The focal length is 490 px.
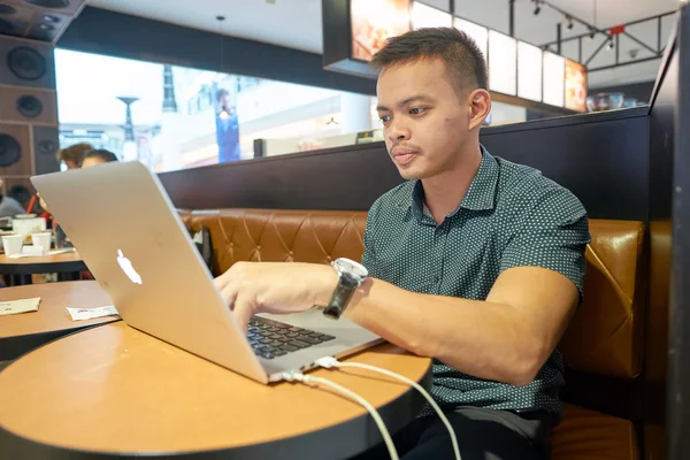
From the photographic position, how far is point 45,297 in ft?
4.81

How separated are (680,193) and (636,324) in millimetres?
638

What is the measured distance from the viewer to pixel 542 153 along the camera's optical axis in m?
1.52

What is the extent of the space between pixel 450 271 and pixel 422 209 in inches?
7.6

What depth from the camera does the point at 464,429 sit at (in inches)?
36.3

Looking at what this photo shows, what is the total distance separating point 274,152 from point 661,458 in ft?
10.2

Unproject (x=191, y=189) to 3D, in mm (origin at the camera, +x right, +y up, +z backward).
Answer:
(-1225, 326, -3922)

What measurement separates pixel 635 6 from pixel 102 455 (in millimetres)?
7192

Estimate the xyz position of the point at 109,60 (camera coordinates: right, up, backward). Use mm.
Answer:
(-2950, 2128, -6164)

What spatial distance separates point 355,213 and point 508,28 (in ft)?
18.5

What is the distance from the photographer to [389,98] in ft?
3.72

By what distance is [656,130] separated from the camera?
3.45ft

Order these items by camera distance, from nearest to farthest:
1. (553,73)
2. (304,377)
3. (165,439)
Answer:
(165,439)
(304,377)
(553,73)

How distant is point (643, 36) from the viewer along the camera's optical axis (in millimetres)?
7098

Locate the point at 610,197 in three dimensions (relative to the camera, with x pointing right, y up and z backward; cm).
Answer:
(75, 9, -140)

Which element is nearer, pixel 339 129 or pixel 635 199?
pixel 635 199

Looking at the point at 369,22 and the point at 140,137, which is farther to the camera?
the point at 140,137

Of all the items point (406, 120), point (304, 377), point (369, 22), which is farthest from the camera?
point (369, 22)

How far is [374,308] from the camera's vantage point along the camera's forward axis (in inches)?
29.5

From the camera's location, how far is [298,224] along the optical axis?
2125 mm

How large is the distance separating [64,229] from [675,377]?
106cm

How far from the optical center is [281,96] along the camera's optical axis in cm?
818
